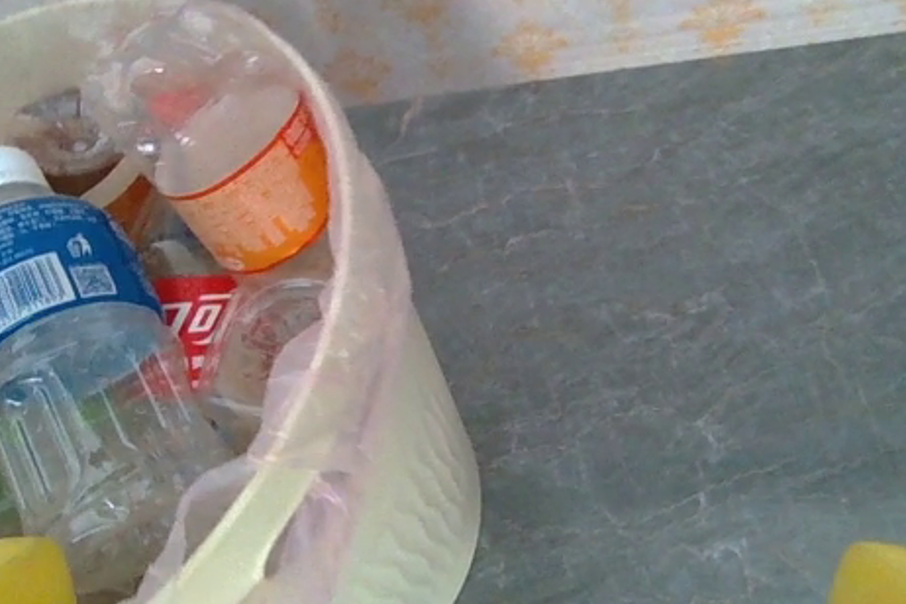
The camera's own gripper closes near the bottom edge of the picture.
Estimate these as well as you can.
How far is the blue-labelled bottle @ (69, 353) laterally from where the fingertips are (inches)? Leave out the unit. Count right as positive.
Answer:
-4.5
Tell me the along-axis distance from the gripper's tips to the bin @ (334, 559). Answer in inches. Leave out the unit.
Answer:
3.8
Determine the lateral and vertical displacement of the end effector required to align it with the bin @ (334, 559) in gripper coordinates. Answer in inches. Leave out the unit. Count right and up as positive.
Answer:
[-1.3, -3.7]
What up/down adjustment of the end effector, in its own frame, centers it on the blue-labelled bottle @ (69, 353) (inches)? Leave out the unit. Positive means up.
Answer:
-1.8
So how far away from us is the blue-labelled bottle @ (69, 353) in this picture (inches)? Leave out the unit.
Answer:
9.0
